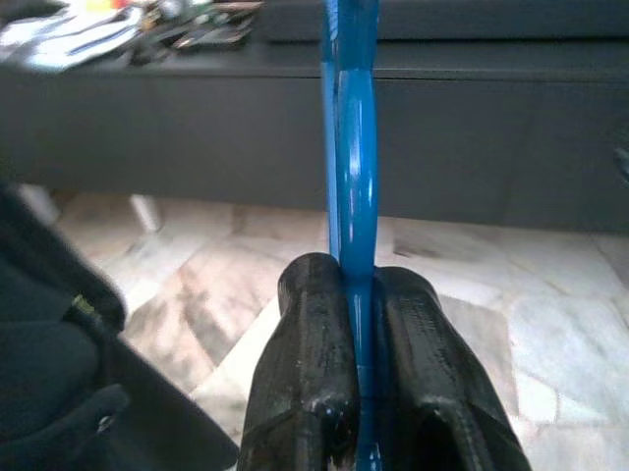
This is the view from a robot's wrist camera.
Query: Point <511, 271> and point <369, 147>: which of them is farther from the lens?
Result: Point <511, 271>
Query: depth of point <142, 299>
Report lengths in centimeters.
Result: 110.9 centimeters
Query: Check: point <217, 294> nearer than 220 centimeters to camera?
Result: Yes
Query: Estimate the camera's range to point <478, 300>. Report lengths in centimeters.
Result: 100.9 centimeters
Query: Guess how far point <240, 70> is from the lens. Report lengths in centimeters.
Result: 79.2 centimeters
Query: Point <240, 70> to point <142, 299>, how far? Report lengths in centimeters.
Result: 68.7 centimeters
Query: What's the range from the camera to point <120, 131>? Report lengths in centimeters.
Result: 95.2 centimeters
